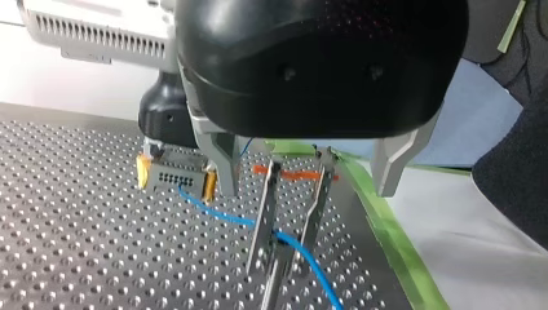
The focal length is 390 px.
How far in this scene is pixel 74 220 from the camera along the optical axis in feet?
1.228

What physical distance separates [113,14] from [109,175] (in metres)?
0.303

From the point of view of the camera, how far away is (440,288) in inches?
15.57

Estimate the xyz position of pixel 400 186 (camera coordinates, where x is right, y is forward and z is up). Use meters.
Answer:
(0.189, 0.613, -0.030)

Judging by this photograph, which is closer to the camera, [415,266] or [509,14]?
[415,266]

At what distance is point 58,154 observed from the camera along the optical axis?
0.480 meters

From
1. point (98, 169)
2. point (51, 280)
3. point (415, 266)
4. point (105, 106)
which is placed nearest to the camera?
point (51, 280)

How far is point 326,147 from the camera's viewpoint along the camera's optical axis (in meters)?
0.676

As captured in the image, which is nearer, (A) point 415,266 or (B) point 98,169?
(A) point 415,266

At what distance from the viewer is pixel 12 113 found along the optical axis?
0.558 m

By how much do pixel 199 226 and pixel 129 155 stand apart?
17.7 cm

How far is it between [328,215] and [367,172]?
18.1cm

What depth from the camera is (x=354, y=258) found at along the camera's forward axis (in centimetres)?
40.8

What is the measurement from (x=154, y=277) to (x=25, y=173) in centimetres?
21.3

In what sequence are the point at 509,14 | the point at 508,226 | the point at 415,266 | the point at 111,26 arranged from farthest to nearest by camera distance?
the point at 509,14 > the point at 508,226 > the point at 415,266 > the point at 111,26

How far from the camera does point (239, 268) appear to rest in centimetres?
36.0

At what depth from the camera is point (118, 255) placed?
1.130 ft

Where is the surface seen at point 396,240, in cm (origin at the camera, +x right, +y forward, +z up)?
(13.7, 45.7, -8.6)

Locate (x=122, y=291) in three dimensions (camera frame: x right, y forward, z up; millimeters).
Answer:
(-123, 311, -98)

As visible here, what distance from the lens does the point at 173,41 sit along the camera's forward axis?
19.7 centimetres

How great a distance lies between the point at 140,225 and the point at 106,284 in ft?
0.275

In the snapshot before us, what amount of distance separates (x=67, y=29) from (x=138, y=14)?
36 millimetres
